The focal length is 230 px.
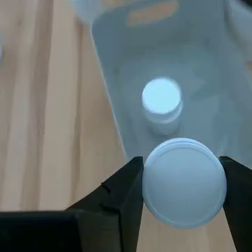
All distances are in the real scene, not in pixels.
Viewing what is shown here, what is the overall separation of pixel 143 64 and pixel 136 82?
2.6 centimetres

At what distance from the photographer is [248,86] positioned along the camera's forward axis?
25.8 cm

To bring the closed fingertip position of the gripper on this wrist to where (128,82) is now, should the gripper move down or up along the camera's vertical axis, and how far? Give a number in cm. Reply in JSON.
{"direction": "up", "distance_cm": 7.5}

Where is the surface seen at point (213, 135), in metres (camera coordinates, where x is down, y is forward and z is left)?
(0.011, 0.251, -0.101)

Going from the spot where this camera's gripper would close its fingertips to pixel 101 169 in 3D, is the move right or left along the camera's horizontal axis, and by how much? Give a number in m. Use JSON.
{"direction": "left", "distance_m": 0.053}

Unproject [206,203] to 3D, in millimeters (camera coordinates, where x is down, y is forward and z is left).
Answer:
(31, 87, -33)

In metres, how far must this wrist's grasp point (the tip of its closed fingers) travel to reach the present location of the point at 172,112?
0.10

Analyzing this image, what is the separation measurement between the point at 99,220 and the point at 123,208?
17 mm

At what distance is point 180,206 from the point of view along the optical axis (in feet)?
0.29

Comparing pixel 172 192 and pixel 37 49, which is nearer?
pixel 172 192

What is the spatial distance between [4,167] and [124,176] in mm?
259

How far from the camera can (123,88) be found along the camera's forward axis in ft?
0.94

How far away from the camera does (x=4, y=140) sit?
1.000ft

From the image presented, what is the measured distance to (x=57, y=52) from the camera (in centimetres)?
32.7

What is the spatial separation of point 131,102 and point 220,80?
4.52 inches

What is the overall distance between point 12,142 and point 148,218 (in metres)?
0.19

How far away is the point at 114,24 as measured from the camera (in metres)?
0.26

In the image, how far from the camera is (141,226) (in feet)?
0.79

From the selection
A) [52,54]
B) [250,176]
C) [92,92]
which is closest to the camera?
[250,176]

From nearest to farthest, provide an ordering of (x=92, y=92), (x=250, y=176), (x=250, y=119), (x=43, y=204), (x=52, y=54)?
(x=250, y=176) → (x=250, y=119) → (x=43, y=204) → (x=92, y=92) → (x=52, y=54)

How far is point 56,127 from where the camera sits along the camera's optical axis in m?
0.30

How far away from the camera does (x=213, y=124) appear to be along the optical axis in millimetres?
254

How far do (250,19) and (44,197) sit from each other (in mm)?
294

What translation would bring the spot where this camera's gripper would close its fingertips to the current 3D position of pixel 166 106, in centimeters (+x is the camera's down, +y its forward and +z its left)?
(-3.6, 9.4, -1.1)

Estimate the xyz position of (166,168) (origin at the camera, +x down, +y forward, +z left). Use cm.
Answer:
(1.7, 9.2, -1.7)

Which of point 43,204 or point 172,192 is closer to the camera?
point 172,192

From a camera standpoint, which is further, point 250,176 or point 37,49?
point 37,49
